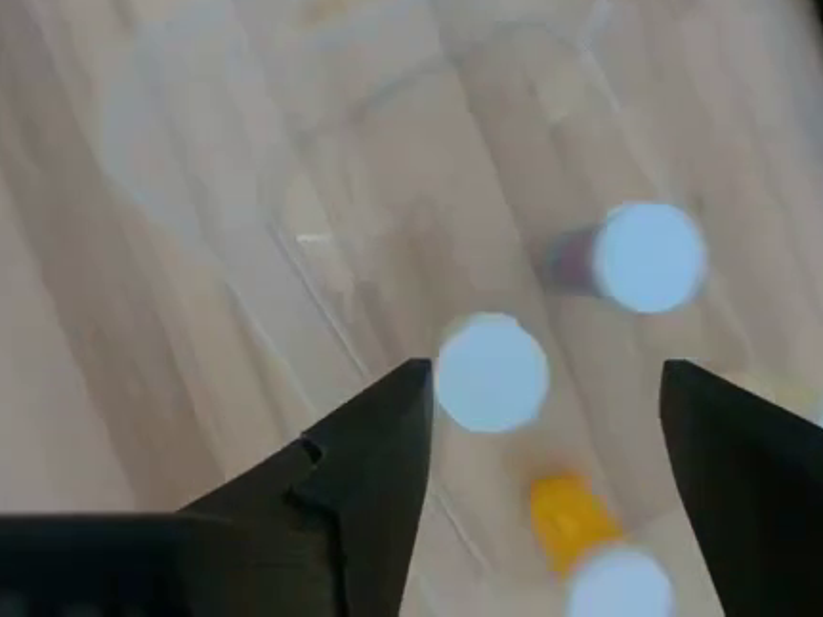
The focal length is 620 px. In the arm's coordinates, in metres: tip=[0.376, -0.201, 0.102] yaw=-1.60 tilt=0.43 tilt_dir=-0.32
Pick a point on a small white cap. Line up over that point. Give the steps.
Small white cap: at (621, 587)
Spot straight below the gripper: (489, 347)
Offset right in the image ≈ 0.035 m
Offset up in the image ≈ -0.068 m
Image right, in the arm's axes = (cos(yaw), sin(yaw)) = (cos(-1.60), sin(-1.60)) = (-0.029, -1.000)
Image up, in the arm's axes = (-sin(yaw), cos(yaw)) = (1.000, -0.029)
Move = offset right * image right + offset up * image up = 0.035 * (-0.029, -1.000) + (-0.068) * (1.000, -0.029) = (-0.069, -0.033) m
New position = tip + move = (0.376, -0.201) + (-0.069, -0.033) = (0.307, -0.234) m
Length of the move = sqrt((-0.069)^2 + (-0.033)^2) = 0.076 m
Already lined up (within 0.02 m)? 0.076 >= 0.02, so no
